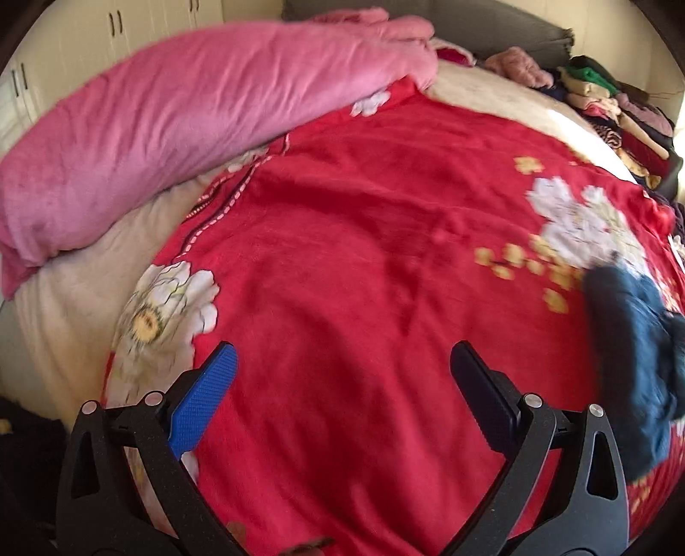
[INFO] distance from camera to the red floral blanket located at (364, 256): 19.9cm
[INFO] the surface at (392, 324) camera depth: 16.1cm
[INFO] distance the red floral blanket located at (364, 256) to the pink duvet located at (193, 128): 23.4cm
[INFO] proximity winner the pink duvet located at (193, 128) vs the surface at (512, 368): the surface at (512, 368)
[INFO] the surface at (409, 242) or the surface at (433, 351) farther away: the surface at (409, 242)
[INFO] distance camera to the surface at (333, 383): 13.5cm
